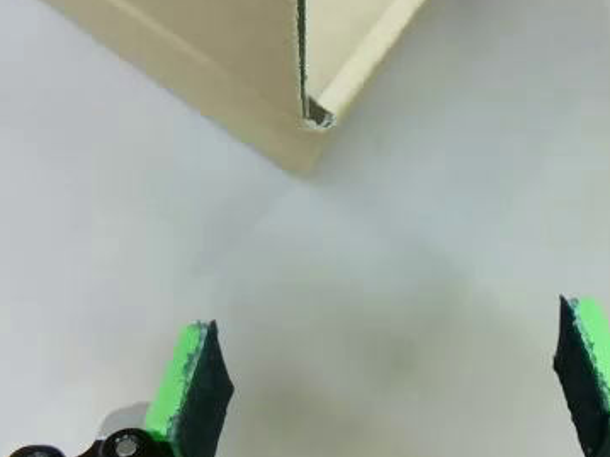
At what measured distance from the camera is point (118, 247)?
249 millimetres

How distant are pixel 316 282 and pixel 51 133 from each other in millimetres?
129

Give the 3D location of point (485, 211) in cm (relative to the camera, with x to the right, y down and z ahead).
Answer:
(7.6, -0.7, 25.4)

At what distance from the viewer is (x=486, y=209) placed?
0.254m

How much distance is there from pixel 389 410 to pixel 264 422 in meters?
0.052

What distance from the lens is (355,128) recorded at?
0.254 metres

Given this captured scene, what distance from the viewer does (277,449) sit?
24.7 cm

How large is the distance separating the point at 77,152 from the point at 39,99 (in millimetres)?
30

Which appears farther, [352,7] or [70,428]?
[70,428]

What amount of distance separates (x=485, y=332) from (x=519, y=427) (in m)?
0.047

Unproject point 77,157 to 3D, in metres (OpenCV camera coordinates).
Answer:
(-0.097, -0.029, 0.250)

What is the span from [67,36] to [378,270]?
0.169m

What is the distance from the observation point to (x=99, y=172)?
25.0cm

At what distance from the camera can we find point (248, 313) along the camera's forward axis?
0.250 meters

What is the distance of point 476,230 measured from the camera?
9.97 inches

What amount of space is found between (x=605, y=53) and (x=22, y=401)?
1.008 ft

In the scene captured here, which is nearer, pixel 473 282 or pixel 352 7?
pixel 352 7

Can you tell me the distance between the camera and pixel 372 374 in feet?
0.819

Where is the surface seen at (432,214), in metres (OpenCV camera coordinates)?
(0.053, -0.005, 0.253)

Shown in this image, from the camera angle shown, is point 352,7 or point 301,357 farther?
point 301,357

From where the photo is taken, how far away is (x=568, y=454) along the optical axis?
9.84 inches
